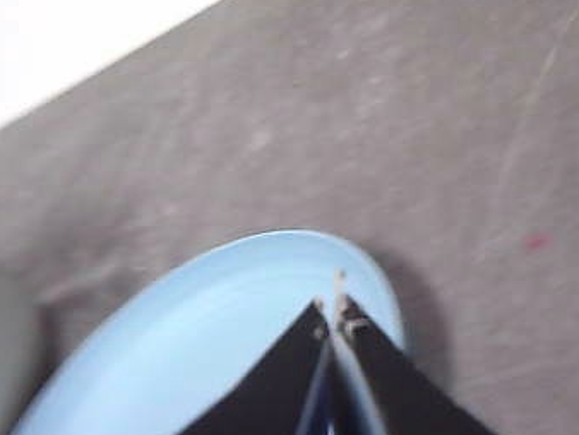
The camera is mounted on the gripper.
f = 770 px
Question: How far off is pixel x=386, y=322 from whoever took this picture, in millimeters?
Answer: The depth is 296 mm.

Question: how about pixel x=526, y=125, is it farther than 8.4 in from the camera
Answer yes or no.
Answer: yes

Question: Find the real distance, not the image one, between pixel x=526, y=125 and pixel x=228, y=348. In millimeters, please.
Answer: It comes to 172 mm.

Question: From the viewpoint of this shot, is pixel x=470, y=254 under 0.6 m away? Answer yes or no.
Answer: yes

